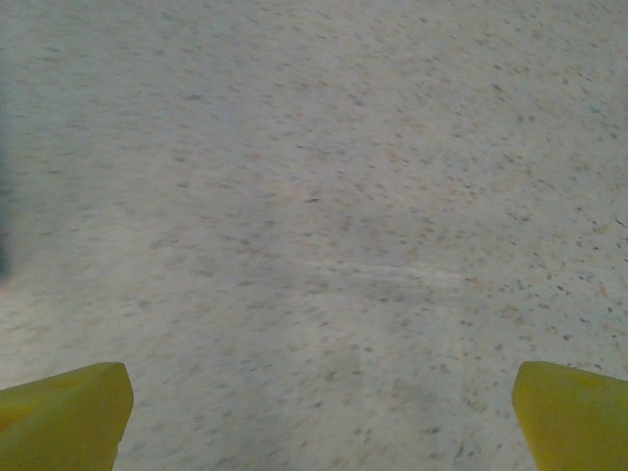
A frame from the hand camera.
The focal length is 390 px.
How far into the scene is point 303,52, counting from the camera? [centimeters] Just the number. 24.7
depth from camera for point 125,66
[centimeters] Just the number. 24.7
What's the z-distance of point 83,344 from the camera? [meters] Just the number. 0.187
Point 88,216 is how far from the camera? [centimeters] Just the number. 21.1
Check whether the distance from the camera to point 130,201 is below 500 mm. yes
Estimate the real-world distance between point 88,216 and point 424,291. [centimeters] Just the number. 18.5
